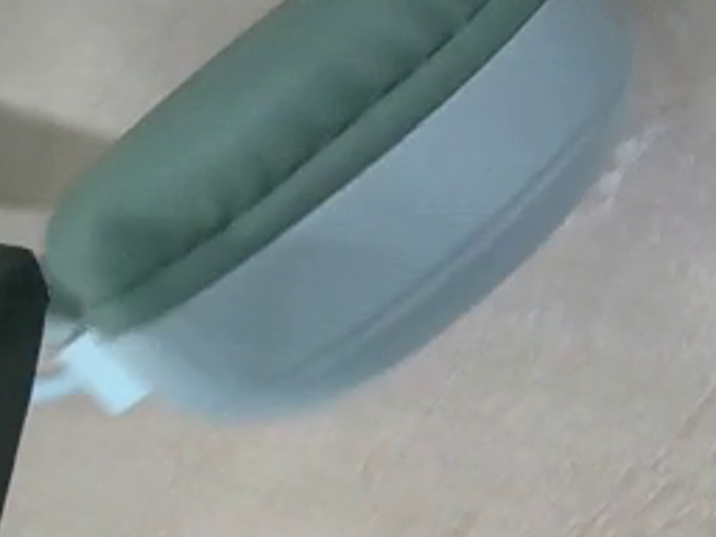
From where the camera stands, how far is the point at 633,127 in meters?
0.248

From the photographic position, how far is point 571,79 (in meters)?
0.172

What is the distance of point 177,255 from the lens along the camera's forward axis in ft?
0.535

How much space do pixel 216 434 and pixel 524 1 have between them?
0.154 metres

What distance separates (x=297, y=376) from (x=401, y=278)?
0.066 feet

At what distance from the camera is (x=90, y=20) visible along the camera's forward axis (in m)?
0.252

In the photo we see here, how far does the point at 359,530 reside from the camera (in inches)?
11.61

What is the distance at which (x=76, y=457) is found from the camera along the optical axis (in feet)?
0.971

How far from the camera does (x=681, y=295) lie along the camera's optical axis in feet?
0.858

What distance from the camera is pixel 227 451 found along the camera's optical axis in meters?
0.290

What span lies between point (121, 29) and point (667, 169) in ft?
0.385

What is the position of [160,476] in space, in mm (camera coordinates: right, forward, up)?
(-46, 295, -48)

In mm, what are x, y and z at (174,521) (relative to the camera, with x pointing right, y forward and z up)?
(-44, 300, -60)

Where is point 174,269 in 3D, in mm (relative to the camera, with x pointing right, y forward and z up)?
(-24, 163, 0)

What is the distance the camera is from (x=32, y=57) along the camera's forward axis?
25.7cm

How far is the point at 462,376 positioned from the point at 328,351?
108mm
